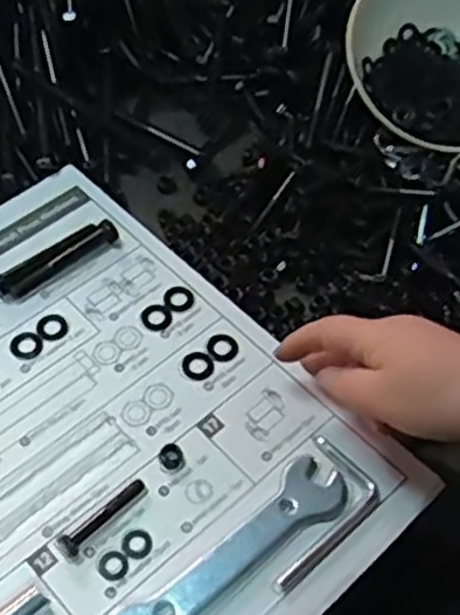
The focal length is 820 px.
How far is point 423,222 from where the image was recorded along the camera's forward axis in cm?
56.6

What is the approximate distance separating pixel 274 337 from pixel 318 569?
149mm

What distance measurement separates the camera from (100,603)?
1.327 ft

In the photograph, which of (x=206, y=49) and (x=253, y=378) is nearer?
(x=253, y=378)

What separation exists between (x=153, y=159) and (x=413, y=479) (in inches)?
11.92

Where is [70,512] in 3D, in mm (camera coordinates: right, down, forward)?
(-86, 111, 433)

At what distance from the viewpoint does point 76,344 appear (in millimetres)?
499

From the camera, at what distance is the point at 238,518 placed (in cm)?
43.3

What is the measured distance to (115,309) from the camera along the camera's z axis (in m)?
0.52

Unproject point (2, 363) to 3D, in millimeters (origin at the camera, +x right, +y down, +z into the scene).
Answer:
(-138, 34, 486)

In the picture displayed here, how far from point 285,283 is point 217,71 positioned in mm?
193

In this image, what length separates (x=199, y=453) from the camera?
45.9cm

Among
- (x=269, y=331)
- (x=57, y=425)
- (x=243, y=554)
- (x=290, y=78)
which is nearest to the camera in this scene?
(x=243, y=554)

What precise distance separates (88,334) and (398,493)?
0.678 ft

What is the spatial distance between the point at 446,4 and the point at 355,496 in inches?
13.64

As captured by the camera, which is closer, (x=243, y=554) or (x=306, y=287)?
(x=243, y=554)

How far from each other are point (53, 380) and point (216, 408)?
0.10 metres

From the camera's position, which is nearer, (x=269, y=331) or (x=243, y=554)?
(x=243, y=554)

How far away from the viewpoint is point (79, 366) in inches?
19.26

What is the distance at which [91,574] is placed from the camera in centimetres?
41.4

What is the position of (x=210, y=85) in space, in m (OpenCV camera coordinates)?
(-0.016, -0.170, 0.638)

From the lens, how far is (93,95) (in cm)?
61.1

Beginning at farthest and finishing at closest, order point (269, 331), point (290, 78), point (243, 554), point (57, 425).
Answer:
1. point (290, 78)
2. point (269, 331)
3. point (57, 425)
4. point (243, 554)
